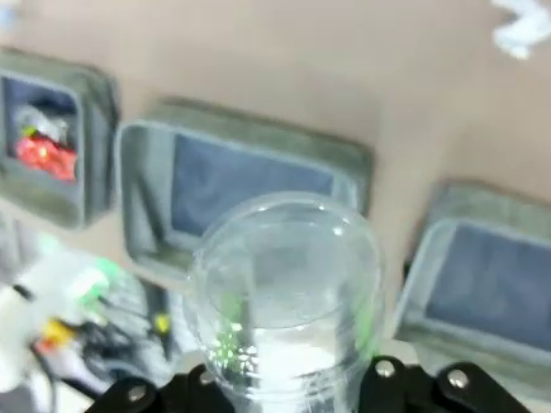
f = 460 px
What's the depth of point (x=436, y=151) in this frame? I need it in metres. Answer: 0.490
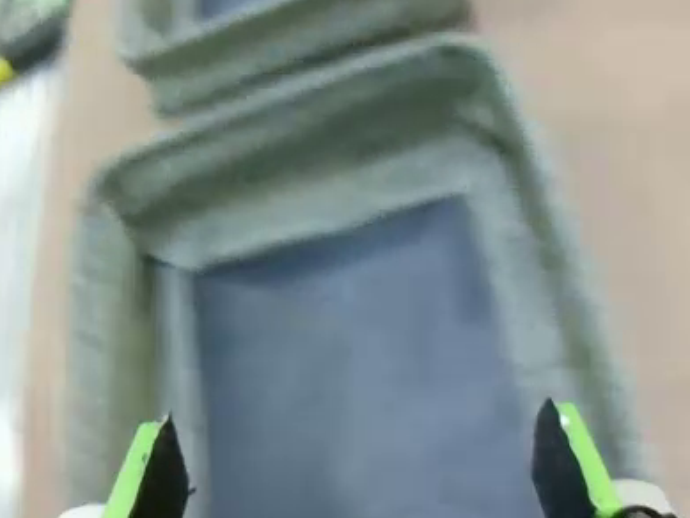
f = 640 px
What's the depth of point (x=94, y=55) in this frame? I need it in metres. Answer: 0.494
